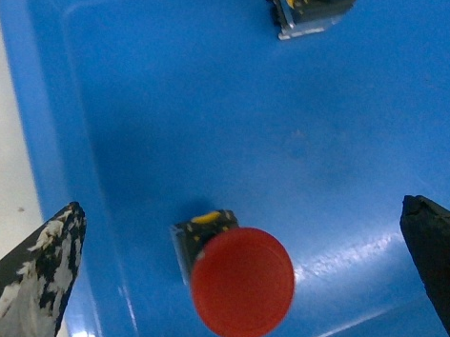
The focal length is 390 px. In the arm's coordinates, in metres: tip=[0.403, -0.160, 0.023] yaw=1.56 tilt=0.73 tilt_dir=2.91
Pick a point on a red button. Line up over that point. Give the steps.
Red button: at (242, 282)
Where the gripper would land: (192, 204)
Error right in the picture ≈ 0.008 m
Error up in the picture ≈ -0.026 m
Picture right, in the arm's axes = (cos(yaw), sin(yaw)) = (cos(1.56), sin(1.56)) = (0.011, 1.000)
Picture up, in the arm's axes = (-sin(yaw), cos(yaw)) = (-1.000, 0.011)
Move = error right × picture right + error up × picture up = 0.008 × (0.011, 1.000) + (-0.026) × (-1.000, 0.011) = (0.026, 0.008) m
New position = tip + move = (0.403, -0.160) + (0.026, 0.008) = (0.429, -0.152) m
Length of the move = √(0.026² + 0.008²) = 0.027 m
Lined up to begin with (within 0.02 m)? 0.027 ≥ 0.02, so no
